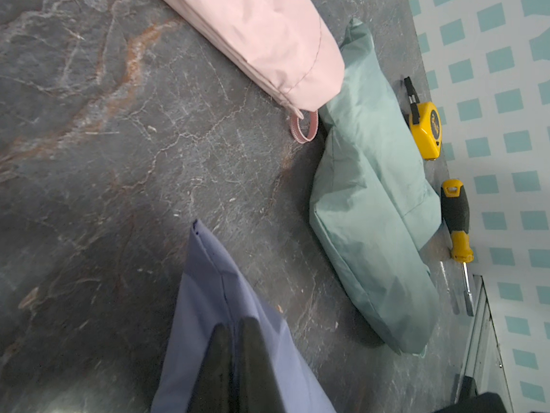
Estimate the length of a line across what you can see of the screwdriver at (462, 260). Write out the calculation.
Actual size: about 18.4 cm
Edges: (450, 179), (470, 315)
Size in the image = sqrt((470 - 450)^2 + (315 - 179)^2) = 137 px
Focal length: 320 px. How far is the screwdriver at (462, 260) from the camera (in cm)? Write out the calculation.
Distance from the camera = focal length * actual size / size in the image = 320 * 18.4 / 137 = 43.0 cm
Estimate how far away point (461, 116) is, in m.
0.539
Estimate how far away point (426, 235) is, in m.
0.274
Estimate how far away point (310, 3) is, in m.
0.178
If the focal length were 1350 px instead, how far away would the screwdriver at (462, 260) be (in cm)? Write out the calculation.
Distance from the camera = focal length * actual size / size in the image = 1350 * 18.4 / 137 = 181.3 cm
